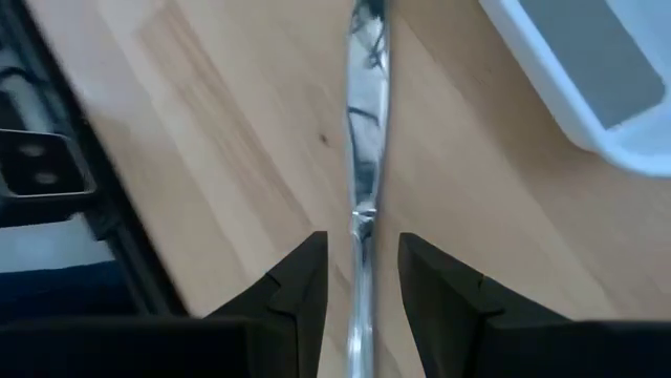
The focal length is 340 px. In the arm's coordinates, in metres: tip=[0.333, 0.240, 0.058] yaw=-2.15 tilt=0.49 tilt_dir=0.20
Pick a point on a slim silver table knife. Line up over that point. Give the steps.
Slim silver table knife: at (363, 158)
Where the gripper would land: (397, 225)
Gap right in the picture ≈ -0.016 m
Gap up in the picture ≈ 0.031 m
Picture right, in the arm's axes = (cos(yaw), sin(yaw)) = (cos(-2.15), sin(-2.15)) = (-0.547, -0.837)
Picture up, in the arm's axes = (-sin(yaw), cos(yaw)) = (0.837, -0.547)
Move = gap right * picture right + gap up * picture up = -0.016 * (-0.547, -0.837) + 0.031 * (0.837, -0.547) = (0.035, -0.004) m
New position = tip + move = (0.333, 0.240) + (0.035, -0.004) = (0.368, 0.236) m
Length of the move = sqrt(0.035^2 + (-0.004)^2) = 0.035 m
Already lined up (within 0.02 m)? 0.035 >= 0.02, so no
